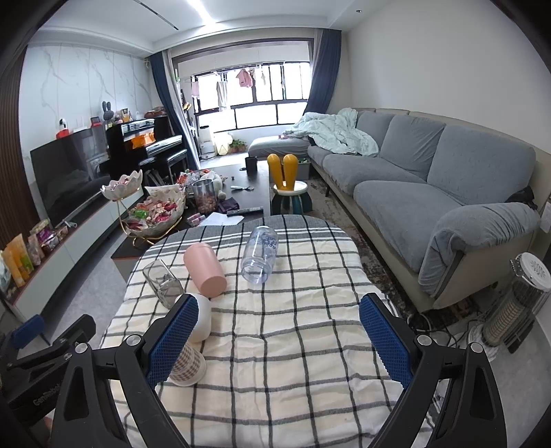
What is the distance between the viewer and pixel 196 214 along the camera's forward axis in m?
0.893

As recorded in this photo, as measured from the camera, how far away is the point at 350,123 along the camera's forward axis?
225.4 centimetres

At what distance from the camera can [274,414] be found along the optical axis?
21.1 centimetres

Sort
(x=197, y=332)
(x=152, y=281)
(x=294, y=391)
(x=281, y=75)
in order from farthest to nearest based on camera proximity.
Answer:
(x=281, y=75) > (x=152, y=281) > (x=197, y=332) > (x=294, y=391)

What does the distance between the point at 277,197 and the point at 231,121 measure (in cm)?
365.6

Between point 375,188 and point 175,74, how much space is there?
3619 mm

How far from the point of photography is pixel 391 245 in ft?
2.708

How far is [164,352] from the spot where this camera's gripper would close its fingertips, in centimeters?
7.8

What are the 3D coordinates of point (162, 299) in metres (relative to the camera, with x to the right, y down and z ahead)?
(-0.223, 0.120, 0.352)

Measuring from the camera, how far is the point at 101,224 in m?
1.397

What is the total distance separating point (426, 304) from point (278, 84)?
4.800 metres

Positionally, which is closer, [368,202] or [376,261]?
[368,202]

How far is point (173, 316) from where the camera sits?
82 millimetres

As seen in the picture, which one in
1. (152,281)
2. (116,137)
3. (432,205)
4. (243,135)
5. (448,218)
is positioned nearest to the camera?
(152,281)

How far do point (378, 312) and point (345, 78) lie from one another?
380.1 cm

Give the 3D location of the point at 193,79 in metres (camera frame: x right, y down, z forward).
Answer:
(-1.712, -3.170, 3.152)

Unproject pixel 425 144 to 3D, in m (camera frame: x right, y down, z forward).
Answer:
(1.093, -0.686, 1.192)

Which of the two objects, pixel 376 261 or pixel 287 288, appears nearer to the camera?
pixel 287 288

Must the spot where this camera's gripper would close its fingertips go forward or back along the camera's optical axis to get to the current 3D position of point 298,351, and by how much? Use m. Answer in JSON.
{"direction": "forward", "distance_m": 0.168}

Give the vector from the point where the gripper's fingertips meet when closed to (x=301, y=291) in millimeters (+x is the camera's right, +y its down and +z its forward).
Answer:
(44, 69, 278)

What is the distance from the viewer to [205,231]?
621 mm

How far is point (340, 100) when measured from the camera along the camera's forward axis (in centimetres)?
284.3

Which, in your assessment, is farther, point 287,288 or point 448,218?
point 448,218

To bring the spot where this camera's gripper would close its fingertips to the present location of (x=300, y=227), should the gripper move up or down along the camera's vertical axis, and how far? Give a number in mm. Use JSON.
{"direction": "up", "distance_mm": 63}

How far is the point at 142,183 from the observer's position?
209.1 centimetres

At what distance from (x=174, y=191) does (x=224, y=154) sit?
4016 mm

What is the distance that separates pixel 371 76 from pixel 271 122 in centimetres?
271.4
